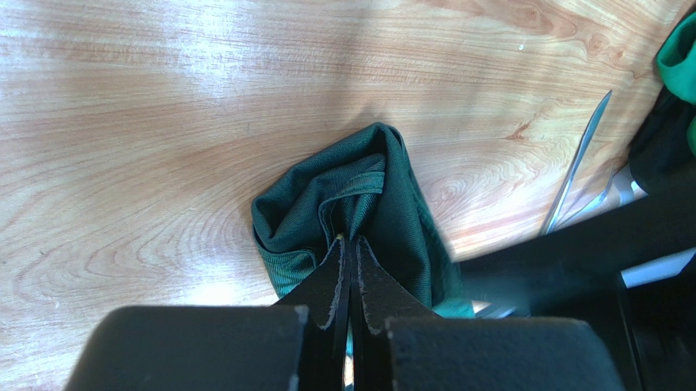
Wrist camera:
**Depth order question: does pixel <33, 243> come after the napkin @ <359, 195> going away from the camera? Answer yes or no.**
no

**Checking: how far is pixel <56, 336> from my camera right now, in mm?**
113

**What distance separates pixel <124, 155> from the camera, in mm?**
98

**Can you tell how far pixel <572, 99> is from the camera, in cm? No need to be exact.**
24

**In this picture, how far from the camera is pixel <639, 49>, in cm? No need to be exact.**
27

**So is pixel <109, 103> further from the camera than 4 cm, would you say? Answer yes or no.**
yes

